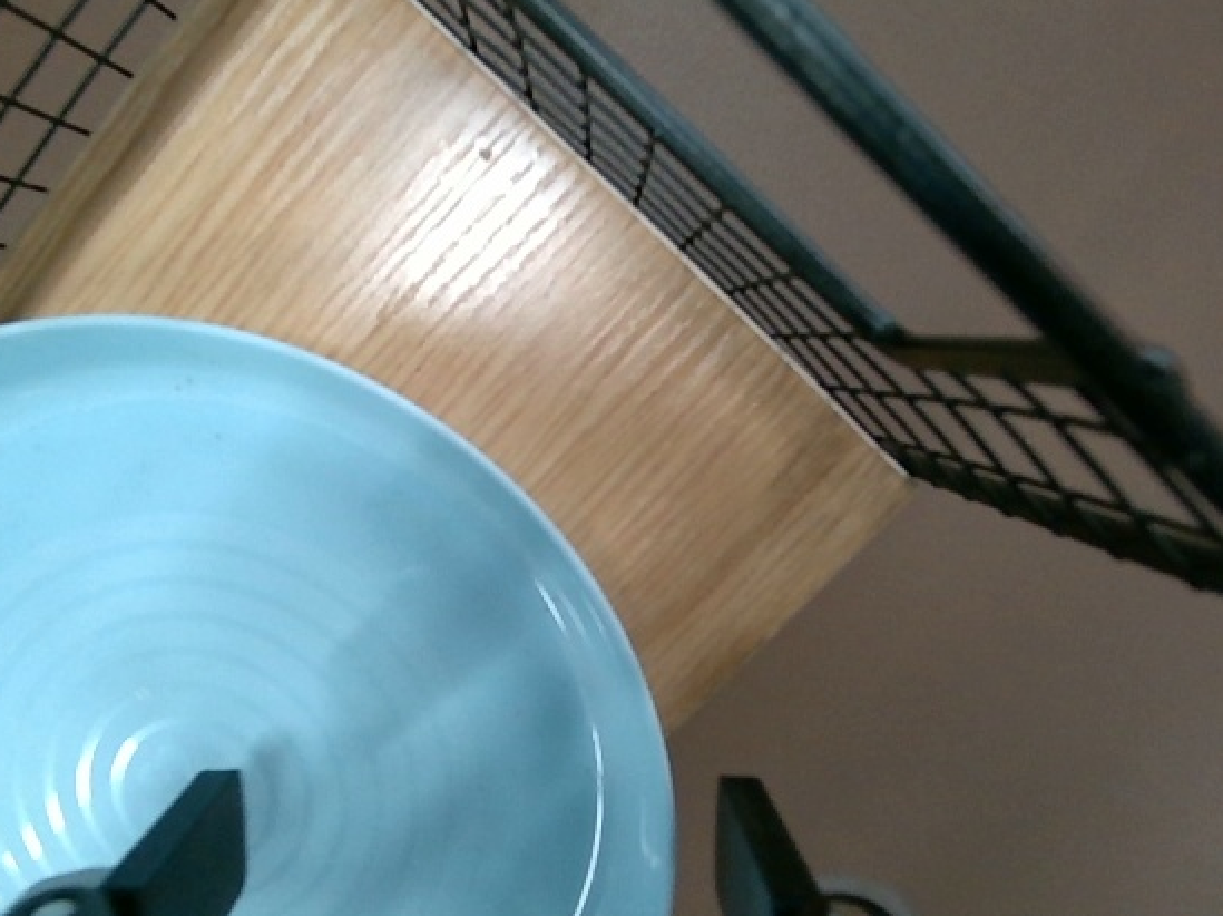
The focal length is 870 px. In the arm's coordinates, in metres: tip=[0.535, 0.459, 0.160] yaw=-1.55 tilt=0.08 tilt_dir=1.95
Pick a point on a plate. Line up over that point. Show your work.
Plate: at (141, 553)
Spot straight below the gripper: (488, 803)
Error right in the picture ≈ -0.061 m
Error up in the picture ≈ 0.050 m
Picture right, in the arm's axes = (cos(yaw), sin(yaw)) = (cos(-1.55), sin(-1.55)) = (0.021, -1.000)
Picture up, in the arm's axes = (-sin(yaw), cos(yaw)) = (1.000, 0.021)
Move = error right × picture right + error up × picture up = -0.061 × (0.021, -1.000) + 0.050 × (1.000, 0.021) = (0.049, 0.062) m
Goal = tip + move = (0.535, 0.459) + (0.049, 0.062) = (0.584, 0.521) m
Distance to move = √(0.049² + 0.062²) = 0.079 m
Lined up to begin with (within 0.02 m)? 0.079 ≥ 0.02, so no
